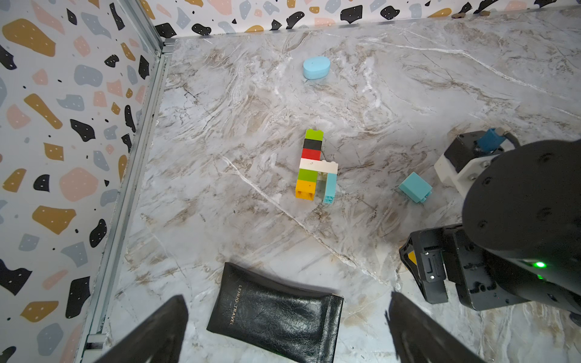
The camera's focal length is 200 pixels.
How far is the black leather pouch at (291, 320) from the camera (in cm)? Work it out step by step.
True span ≈ 17.2 cm
Opposite edges: (217, 298), (337, 334)
Span in pixels = √((337 - 217)² + (334 - 298)²) = 125 px
Distance = focal length · true span / span in pixels = 200 · 17.2 / 125 = 27.5 cm
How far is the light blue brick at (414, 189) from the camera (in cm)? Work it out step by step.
True span ≈ 3.6 cm
Opposite edges: (408, 196), (423, 180)
Span in pixels = √((423 - 408)² + (196 - 180)²) = 22 px
Distance = focal length · true span / span in pixels = 200 · 3.6 / 22 = 32.7 cm
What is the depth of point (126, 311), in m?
0.307
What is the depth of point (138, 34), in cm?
50.5
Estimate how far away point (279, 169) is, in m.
0.382
